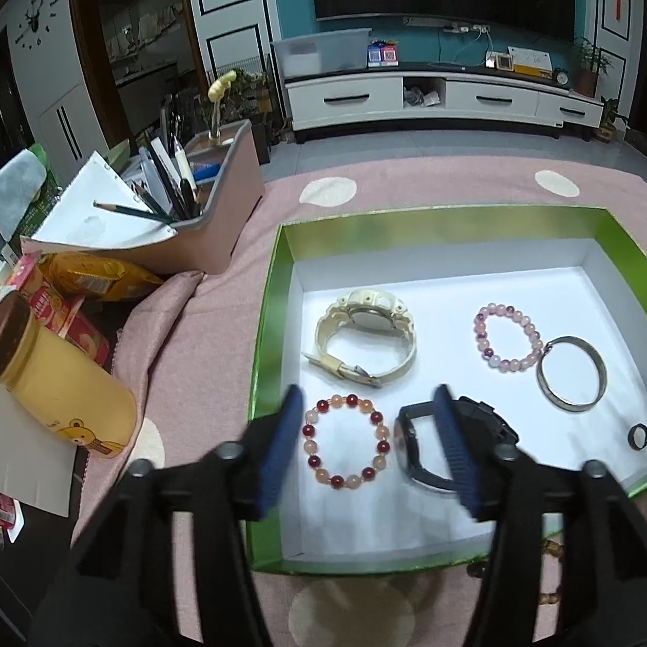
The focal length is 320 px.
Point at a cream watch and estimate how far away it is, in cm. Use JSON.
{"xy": [373, 310], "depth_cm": 20.5}
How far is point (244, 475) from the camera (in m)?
0.068
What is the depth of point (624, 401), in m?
0.176
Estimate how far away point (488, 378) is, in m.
0.205
